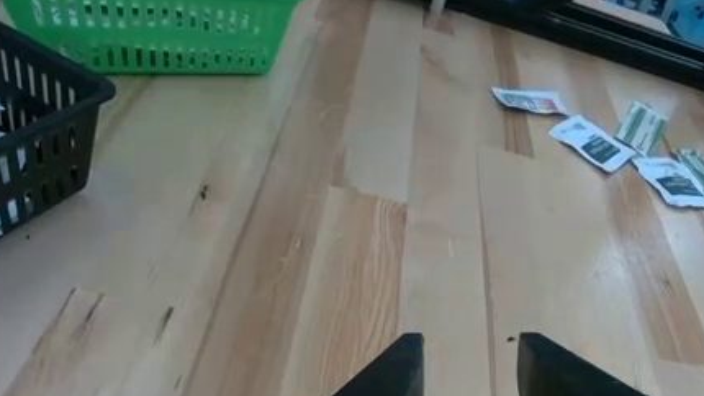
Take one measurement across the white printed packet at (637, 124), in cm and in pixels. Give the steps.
Physical size ≈ 3.3 cm
Edges: (626, 117), (658, 139)
Apparent size = √((658 - 626)² + (139 - 117)²) = 39 px
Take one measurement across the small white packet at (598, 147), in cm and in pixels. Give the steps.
Physical size ≈ 5.8 cm
Edges: (562, 123), (625, 165)
Apparent size = √((625 - 562)² + (165 - 123)²) = 76 px
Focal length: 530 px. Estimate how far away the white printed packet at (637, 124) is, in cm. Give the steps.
Distance from the camera = focal length × physical size / apparent size = 530 × 3.3 / 39 = 44.8 cm
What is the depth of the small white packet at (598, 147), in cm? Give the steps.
Distance from the camera = focal length × physical size / apparent size = 530 × 5.8 / 76 = 40.4 cm
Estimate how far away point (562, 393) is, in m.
0.08
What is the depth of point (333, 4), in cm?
44.9
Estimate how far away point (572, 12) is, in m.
0.55
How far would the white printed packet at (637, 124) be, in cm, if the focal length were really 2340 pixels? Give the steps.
Distance from the camera = focal length × physical size / apparent size = 2340 × 3.3 / 39 = 198.0 cm
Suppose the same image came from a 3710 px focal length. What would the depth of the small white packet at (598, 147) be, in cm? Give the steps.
Distance from the camera = focal length × physical size / apparent size = 3710 × 5.8 / 76 = 283.1 cm
